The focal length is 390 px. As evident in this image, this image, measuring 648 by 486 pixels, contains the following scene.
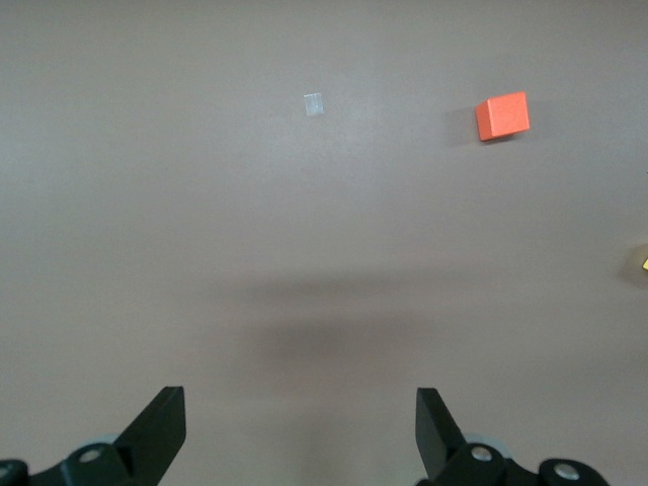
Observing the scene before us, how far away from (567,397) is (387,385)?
28.4cm

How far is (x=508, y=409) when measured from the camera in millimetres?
618

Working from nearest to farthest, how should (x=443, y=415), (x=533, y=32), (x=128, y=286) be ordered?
(x=443, y=415), (x=533, y=32), (x=128, y=286)

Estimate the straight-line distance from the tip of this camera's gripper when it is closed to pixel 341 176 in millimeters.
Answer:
440

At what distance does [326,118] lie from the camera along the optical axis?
0.56 metres

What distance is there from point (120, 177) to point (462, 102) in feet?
1.67

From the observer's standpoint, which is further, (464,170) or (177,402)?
(464,170)

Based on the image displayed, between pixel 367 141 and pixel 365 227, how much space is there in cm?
12.4

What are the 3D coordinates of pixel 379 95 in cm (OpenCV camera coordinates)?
(7.3, -21.5, 55.2)

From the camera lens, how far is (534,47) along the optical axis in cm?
53.6

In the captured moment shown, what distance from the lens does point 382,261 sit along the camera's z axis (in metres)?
0.59

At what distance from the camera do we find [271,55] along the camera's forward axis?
54.8 cm

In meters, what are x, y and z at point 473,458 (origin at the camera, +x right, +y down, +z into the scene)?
(0.038, 0.055, 0.102)

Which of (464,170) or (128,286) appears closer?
(464,170)

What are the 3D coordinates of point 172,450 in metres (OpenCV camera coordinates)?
(-0.055, 0.072, 0.138)

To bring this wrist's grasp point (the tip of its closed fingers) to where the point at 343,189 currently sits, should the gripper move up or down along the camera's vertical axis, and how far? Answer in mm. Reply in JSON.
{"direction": "up", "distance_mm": 147}

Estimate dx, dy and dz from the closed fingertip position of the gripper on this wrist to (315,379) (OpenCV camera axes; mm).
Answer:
(-8, 146, 455)

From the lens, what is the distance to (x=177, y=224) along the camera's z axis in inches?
23.18

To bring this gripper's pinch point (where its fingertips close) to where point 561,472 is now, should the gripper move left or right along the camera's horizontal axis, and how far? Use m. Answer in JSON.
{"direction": "right", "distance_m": 0.067}

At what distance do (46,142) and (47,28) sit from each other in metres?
0.16

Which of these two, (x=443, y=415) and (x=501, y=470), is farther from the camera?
(x=443, y=415)

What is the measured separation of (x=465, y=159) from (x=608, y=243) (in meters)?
0.25

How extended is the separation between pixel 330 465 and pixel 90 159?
1.998ft

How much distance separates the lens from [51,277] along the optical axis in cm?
60.7

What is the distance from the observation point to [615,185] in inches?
22.08

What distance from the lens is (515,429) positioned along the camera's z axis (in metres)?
0.62

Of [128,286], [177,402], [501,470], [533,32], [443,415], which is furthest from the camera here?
[128,286]
